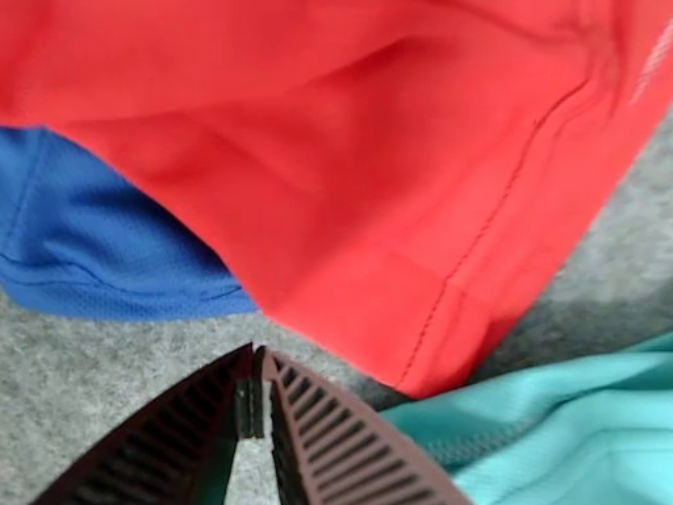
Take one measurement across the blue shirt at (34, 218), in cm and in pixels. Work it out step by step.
Physical size: about 3.7 cm
Edges: (0, 282), (74, 146)
Size in pixels = sqrt((74 - 0)^2 + (282 - 146)^2) = 155 px
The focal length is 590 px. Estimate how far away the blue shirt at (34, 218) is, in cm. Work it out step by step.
Distance from the camera = focal length * physical size / size in pixels = 590 * 3.7 / 155 = 14.1 cm
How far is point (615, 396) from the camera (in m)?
0.160
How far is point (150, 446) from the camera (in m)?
0.097
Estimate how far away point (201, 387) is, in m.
0.114
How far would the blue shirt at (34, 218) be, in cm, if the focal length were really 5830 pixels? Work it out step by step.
Distance from the camera = focal length * physical size / size in pixels = 5830 * 3.7 / 155 = 139.2 cm
